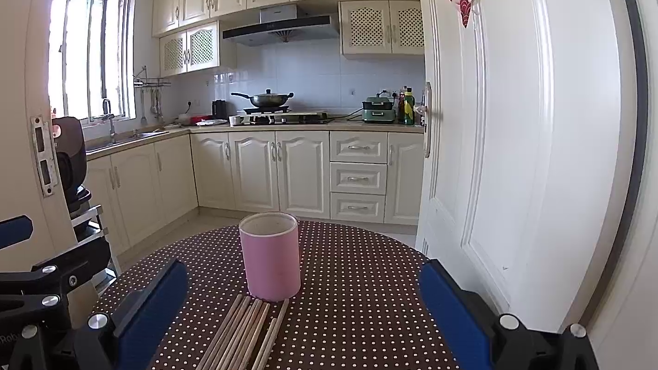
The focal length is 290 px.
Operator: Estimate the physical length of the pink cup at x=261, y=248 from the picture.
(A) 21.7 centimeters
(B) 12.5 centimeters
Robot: B
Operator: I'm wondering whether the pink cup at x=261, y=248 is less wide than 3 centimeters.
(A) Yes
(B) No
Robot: B
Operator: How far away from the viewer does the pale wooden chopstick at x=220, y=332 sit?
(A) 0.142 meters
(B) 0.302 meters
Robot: B
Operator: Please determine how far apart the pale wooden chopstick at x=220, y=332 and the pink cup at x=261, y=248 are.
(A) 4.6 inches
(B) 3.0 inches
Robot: A
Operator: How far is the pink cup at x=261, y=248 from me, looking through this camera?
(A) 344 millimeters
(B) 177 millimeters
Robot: A
